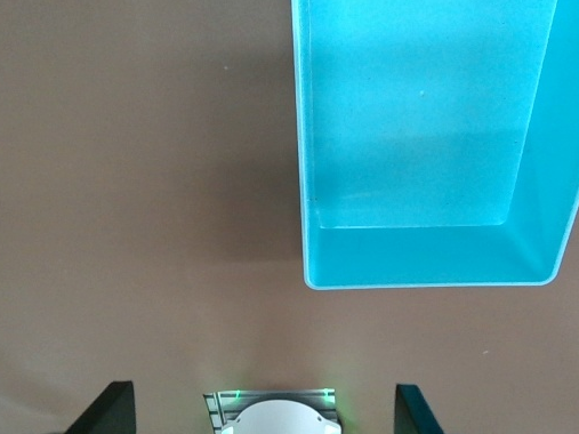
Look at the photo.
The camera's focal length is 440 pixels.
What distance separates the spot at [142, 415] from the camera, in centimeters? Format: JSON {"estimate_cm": 69.2}
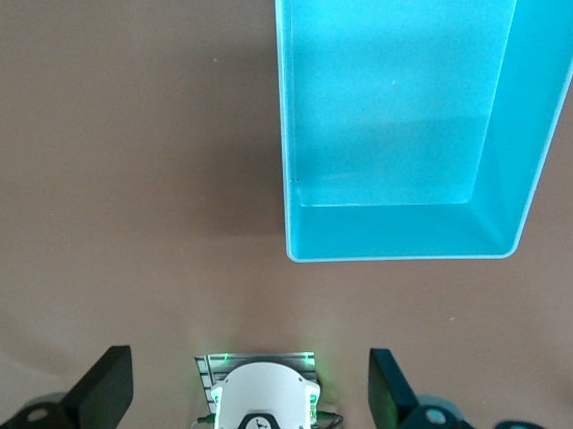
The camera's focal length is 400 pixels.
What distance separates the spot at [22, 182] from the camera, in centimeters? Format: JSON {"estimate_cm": 50.0}
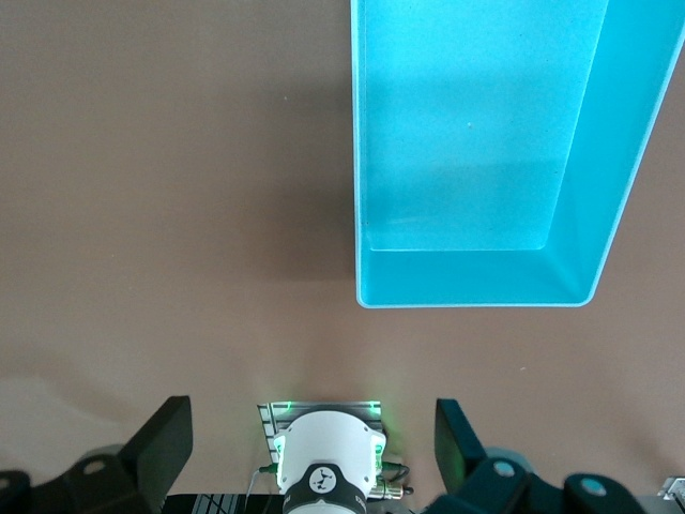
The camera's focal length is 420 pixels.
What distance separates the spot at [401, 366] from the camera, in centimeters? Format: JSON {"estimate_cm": 61.3}
